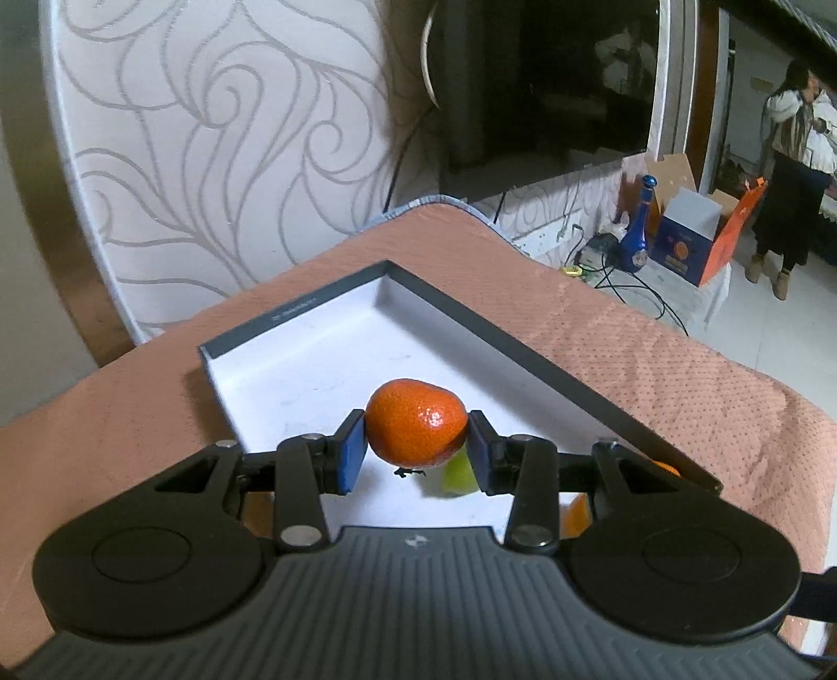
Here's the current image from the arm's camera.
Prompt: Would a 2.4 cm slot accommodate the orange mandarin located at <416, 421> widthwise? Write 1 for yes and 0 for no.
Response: 0

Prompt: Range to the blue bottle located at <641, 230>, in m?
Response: roughly 1.031 m

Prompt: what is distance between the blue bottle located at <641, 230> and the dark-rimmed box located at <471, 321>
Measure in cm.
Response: roughly 104.0 cm

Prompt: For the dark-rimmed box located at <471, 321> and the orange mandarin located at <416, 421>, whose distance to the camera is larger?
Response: the dark-rimmed box

